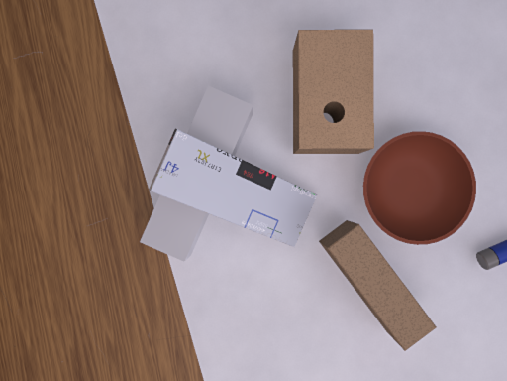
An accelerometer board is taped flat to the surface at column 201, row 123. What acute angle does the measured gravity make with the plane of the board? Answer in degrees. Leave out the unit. 90
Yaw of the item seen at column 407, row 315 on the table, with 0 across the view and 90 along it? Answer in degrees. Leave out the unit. 53
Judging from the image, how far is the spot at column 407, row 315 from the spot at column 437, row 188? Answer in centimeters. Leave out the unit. 11.3
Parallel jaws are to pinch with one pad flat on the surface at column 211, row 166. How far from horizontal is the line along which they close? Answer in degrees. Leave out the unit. 64
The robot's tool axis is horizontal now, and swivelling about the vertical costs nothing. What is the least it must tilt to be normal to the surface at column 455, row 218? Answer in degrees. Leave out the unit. 28
